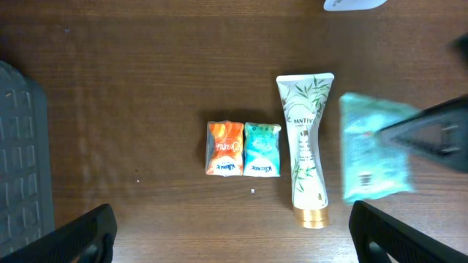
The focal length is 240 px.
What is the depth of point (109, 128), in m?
0.350
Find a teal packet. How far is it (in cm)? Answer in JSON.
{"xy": [262, 134], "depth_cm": 32.5}
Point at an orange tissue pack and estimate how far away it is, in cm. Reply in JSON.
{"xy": [224, 139], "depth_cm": 32.7}
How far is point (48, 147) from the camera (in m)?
0.343
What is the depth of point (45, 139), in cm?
33.6
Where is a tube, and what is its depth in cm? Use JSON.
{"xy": [304, 88], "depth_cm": 32.3}
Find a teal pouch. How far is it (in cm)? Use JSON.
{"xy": [376, 170], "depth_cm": 32.6}
